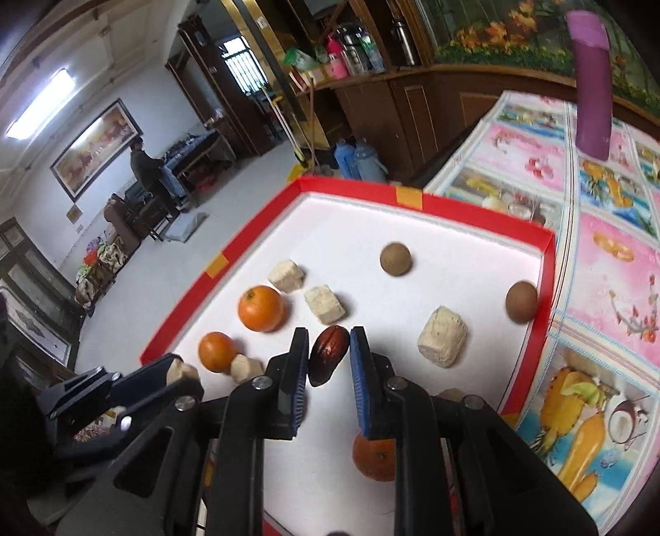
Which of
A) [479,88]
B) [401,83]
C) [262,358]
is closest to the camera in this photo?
[262,358]

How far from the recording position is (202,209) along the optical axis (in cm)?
289.1

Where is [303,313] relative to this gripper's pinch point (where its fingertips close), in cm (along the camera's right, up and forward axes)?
(-1.9, 0.5, 6.1)

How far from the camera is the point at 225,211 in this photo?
8.178 feet

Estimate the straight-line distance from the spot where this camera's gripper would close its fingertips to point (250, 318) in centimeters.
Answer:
7.2

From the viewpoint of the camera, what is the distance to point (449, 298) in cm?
15.7

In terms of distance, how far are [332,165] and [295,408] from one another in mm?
2141

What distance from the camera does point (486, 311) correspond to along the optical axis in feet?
0.46

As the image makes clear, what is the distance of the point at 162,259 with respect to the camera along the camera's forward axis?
8.132ft

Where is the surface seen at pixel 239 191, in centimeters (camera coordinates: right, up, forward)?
(-99.6, 91.5, 268.7)

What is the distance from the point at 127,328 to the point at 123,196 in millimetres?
2914

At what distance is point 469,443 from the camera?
0.168 ft

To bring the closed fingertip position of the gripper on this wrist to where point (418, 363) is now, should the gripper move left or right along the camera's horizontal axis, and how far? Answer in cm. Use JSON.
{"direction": "right", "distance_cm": 5.4}

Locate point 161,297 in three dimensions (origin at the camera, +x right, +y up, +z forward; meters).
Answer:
(-1.505, -0.235, 1.943)

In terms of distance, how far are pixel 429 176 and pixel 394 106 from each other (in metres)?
1.20

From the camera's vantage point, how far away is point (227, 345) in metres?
0.17

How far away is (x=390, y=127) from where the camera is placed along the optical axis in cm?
126.5

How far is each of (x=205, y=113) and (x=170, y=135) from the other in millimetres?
764

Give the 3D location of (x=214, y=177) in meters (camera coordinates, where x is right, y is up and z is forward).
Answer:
(-1.760, 1.474, 3.498)

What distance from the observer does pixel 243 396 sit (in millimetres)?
72

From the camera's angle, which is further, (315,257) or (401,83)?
(401,83)

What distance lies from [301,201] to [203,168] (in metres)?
4.10

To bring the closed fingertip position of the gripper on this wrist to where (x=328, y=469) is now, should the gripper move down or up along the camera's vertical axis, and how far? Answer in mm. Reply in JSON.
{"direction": "down", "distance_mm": 79}

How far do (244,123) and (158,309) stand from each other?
2.70 meters

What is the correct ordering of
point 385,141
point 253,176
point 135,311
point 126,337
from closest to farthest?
point 385,141
point 126,337
point 135,311
point 253,176

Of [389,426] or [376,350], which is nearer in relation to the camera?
[389,426]

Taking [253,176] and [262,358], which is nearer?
[262,358]
